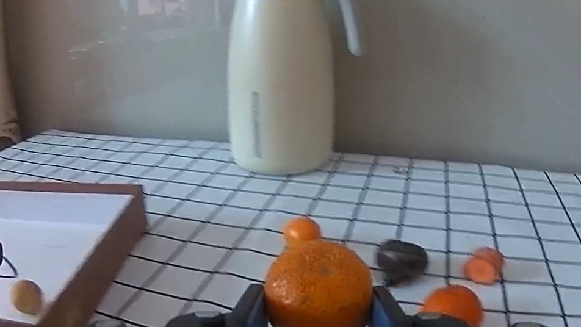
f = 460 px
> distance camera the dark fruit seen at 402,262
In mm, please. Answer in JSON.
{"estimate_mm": 344}
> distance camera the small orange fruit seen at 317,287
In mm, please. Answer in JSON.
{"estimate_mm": 127}
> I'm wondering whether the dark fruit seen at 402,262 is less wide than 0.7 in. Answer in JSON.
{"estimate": false}
